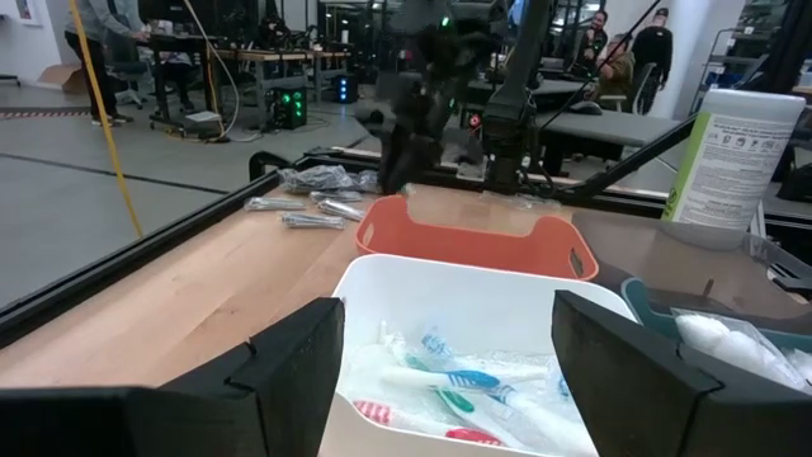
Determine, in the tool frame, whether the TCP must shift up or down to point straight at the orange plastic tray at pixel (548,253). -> down
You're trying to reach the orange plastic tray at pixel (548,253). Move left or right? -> right
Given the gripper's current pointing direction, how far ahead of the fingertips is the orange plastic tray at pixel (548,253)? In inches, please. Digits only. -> 11.9
